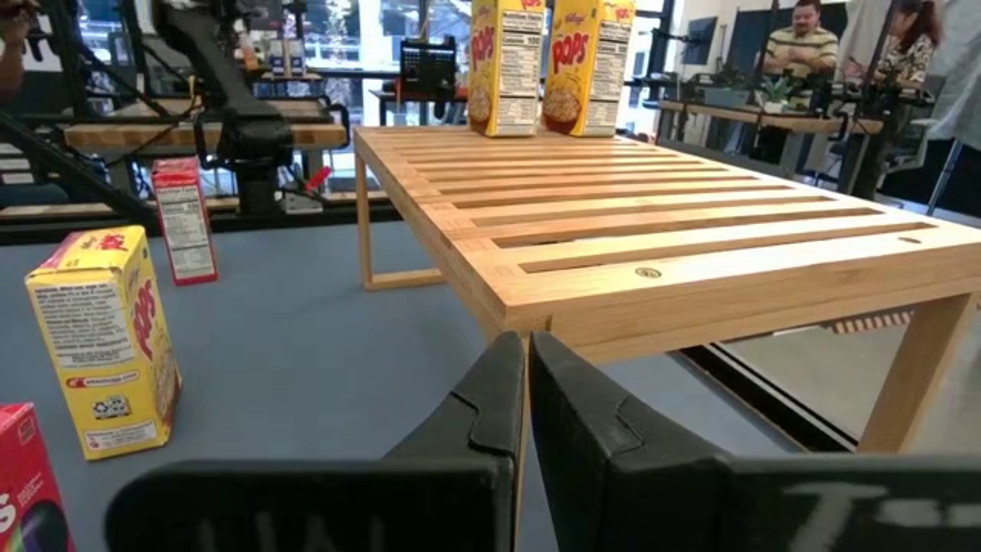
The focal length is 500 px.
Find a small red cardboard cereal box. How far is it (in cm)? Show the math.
Pixel: (181, 209)
Edge pixels: (173, 160), (195, 282)
Apparent span = sqrt((195 - 173)^2 + (282 - 160)^2) = 124 px
Real span: about 13.2 cm
Depth = focal length * real span / apparent span = 500 * 13.2 / 124 = 53.2 cm
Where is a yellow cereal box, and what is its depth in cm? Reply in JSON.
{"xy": [94, 293], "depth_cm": 26.1}
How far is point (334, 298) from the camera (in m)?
0.526
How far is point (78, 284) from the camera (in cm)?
25.7
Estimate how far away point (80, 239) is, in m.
0.304
